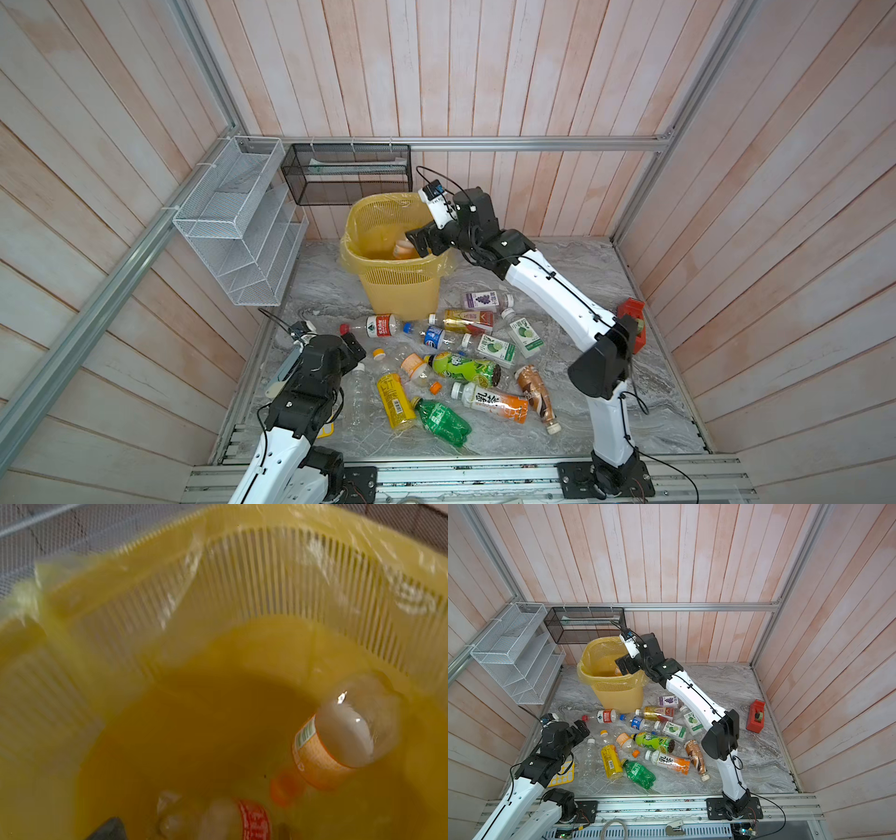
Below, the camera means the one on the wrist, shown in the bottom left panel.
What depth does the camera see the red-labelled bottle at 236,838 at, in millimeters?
Roughly 326 mm.
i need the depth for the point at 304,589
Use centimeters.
Roughly 28.9 cm.
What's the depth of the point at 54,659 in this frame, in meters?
Roughly 0.229 m.
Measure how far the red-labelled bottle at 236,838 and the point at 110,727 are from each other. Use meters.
Roughly 0.134 m.
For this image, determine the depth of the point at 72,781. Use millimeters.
Roughly 262 mm.
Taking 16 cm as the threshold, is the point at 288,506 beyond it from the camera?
Yep.
